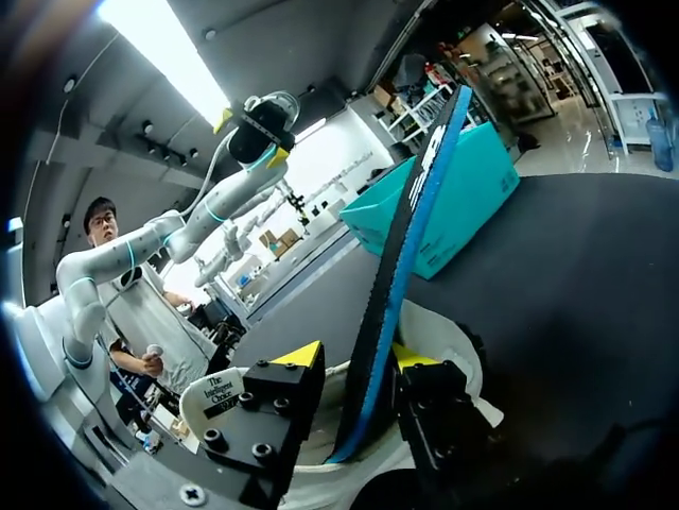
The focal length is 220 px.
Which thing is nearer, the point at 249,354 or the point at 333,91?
the point at 249,354

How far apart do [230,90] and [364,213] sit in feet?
12.209

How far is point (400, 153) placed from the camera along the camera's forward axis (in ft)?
13.645

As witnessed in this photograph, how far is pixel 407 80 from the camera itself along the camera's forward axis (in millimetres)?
2368

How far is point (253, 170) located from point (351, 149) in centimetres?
463.2

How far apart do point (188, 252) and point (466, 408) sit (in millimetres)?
740

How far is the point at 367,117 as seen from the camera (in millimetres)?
4333

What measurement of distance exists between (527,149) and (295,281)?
11.363ft

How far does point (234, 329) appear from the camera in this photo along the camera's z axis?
2.147 m

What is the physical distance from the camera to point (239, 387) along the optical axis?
0.352 ft

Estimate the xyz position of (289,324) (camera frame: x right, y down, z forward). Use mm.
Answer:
(-192, 180, 599)

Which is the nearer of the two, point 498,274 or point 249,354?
point 498,274

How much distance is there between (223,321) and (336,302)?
213.9cm

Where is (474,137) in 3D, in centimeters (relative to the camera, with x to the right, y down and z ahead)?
(20.4, -21.3, 30.2)

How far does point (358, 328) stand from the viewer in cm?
35.6

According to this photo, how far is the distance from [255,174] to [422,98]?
3538mm

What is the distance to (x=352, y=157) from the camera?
4.558m

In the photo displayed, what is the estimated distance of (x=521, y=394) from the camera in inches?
4.46

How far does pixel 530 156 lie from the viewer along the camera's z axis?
2.040m

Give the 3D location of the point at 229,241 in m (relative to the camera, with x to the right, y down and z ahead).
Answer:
(-0.902, -0.140, 1.402)

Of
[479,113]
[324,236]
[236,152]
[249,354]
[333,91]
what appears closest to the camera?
[236,152]

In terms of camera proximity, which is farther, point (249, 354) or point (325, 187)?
point (325, 187)

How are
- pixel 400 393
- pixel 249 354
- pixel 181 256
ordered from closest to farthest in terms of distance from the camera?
pixel 400 393 < pixel 181 256 < pixel 249 354
